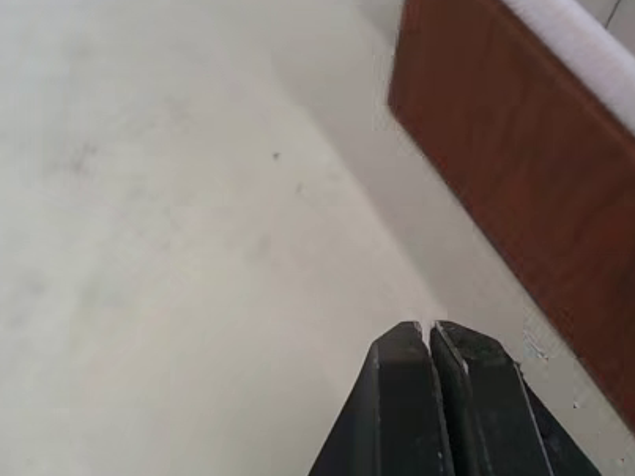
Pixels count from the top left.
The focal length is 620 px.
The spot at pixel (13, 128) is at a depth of 17.8 cm.
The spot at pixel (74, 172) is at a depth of 17.0 cm.
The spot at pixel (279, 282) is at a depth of 15.1 cm.
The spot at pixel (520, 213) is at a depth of 14.1 cm.
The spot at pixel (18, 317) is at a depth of 14.4 cm.
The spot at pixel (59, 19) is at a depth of 20.6 cm.
